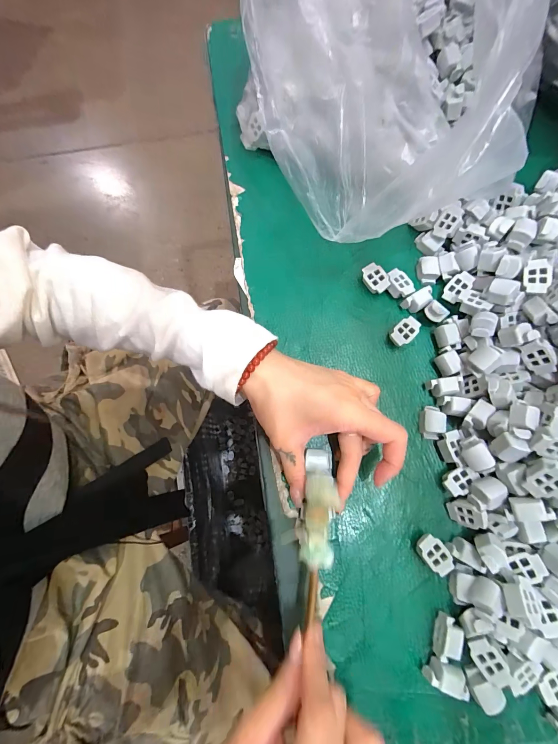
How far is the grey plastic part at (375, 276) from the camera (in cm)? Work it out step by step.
Edges: (366, 266), (384, 291)
Physical size ≈ 2.9 cm
Size in the image = √((384 − 366)² + (291 − 266)²) = 31 px
Focal length ≈ 320 px
Depth = focal length × physical size ÷ size in the image = 320 × 2.9 ÷ 31 = 29.9 cm
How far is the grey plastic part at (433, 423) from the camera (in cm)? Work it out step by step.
Edges: (433, 406), (433, 440)
Physical size ≈ 2.8 cm
Size in the image = 440 − 406 = 34 px
Depth = focal length × physical size ÷ size in the image = 320 × 2.8 ÷ 34 = 26.4 cm
